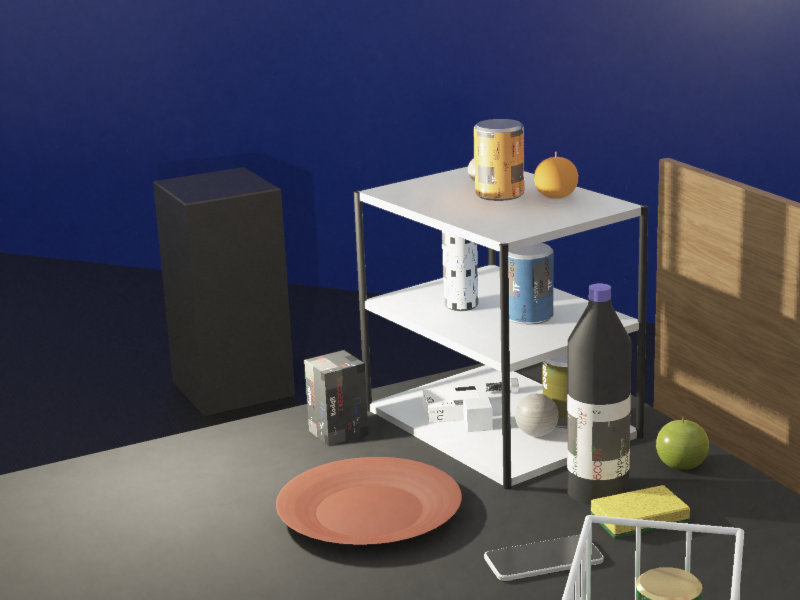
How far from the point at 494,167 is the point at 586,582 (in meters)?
0.687

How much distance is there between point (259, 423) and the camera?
93.30 inches

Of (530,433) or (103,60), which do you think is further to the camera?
(103,60)

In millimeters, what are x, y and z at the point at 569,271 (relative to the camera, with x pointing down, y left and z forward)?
(-91, -540, 4671)

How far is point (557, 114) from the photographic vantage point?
14.804 ft

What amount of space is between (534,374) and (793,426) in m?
0.438

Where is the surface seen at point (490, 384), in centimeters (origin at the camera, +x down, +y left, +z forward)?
(13.9, -14.9, 240.5)

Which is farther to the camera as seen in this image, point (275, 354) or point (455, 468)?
point (275, 354)

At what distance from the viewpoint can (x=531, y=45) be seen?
4.472 meters

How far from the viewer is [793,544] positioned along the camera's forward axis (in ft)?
6.377

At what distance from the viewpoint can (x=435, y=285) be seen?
2.390 meters

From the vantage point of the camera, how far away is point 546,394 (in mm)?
2276

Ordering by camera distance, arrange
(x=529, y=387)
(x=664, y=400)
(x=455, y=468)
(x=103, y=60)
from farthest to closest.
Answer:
(x=103, y=60) > (x=664, y=400) > (x=529, y=387) > (x=455, y=468)

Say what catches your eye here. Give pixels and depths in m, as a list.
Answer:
- can (499, 159): 2.172 m
- bolt (497, 386): 2.406 m

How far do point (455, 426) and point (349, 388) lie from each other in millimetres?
179

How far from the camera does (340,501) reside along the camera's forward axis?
209.8cm

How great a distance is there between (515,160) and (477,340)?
27.4cm

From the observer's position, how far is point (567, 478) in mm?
2100
